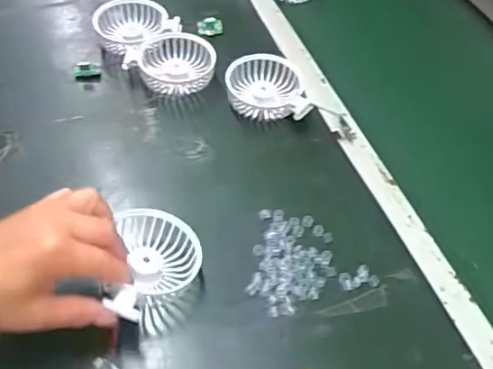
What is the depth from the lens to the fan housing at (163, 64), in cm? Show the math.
Edge pixels: (122, 63), (216, 63)
True span across the line of sight ≈ 11.4 cm
Apparent span = 216 − 122 = 94 px
Focal length ≈ 540 px
Depth = focal length × true span / apparent span = 540 × 11.4 / 94 = 65.5 cm
